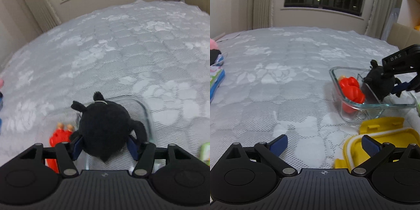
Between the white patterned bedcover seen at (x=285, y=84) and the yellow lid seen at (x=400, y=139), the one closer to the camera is the yellow lid.
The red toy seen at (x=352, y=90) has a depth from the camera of 8.7 inches.
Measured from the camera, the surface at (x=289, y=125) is 7.8 inches away.
